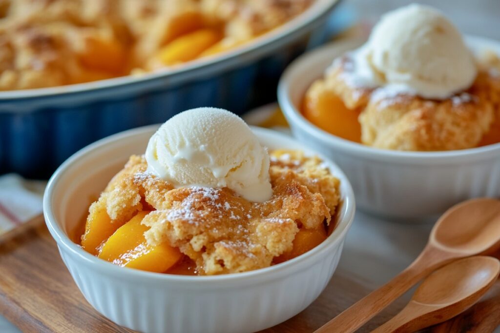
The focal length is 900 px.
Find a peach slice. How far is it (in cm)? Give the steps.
Location: (138, 248)
Endpoints: (108, 239), (177, 260)
Apparent size = sqrt((177 - 108)**2 + (260 - 239)**2) = 72 px
Real size ~ 2.8 cm
Distance = focal length * real size / apparent size = 900 * 2.8 / 72 = 35.0 cm
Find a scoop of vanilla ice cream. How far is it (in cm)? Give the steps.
Location: (210, 153)
Endpoints: (151, 137), (268, 170)
Apparent size = sqrt((268 - 151)**2 + (170 - 137)**2) = 122 px
Real size ~ 5.0 cm
Distance = focal length * real size / apparent size = 900 * 5.0 / 122 = 36.9 cm
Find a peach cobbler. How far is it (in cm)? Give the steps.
Location: (211, 202)
Endpoints: (89, 213), (339, 189)
Apparent size = sqrt((339 - 89)**2 + (213 - 189)**2) = 251 px
Real size ~ 10.1 cm
Distance = focal length * real size / apparent size = 900 * 10.1 / 251 = 36.2 cm
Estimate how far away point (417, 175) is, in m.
0.428
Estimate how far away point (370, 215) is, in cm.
45.9
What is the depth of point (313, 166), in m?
0.405
